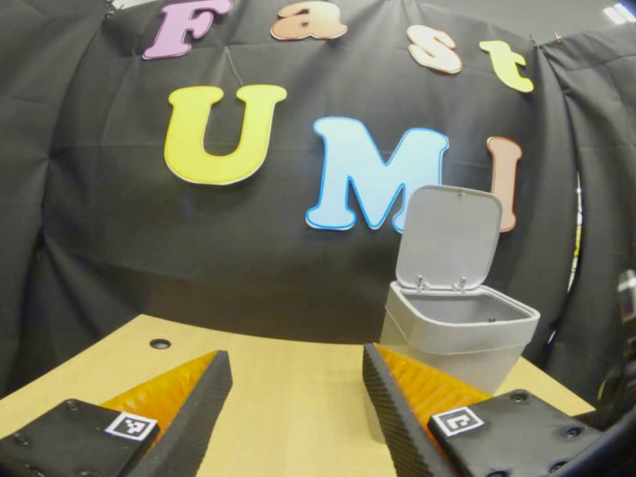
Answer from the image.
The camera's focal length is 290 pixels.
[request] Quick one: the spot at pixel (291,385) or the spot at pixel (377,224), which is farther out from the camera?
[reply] Between the spot at pixel (291,385) and the spot at pixel (377,224), the one that lies farther from the camera is the spot at pixel (377,224).
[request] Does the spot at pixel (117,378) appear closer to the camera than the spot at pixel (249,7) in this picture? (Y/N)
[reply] Y.
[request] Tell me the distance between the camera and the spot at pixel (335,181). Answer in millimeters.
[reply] The spot at pixel (335,181) lies at roughly 684 mm from the camera.
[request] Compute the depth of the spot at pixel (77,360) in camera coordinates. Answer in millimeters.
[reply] From where the picture was taken, the spot at pixel (77,360) is about 390 mm away.
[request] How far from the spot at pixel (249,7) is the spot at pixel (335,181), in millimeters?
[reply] The spot at pixel (249,7) lies at a distance from the spot at pixel (335,181) of about 737 mm.
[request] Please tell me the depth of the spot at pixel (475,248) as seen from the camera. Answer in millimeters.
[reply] The estimated depth of the spot at pixel (475,248) from the camera is 495 mm.
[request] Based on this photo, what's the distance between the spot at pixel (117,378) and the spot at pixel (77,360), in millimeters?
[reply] Taking depth into account, the spot at pixel (117,378) and the spot at pixel (77,360) are 113 mm apart.
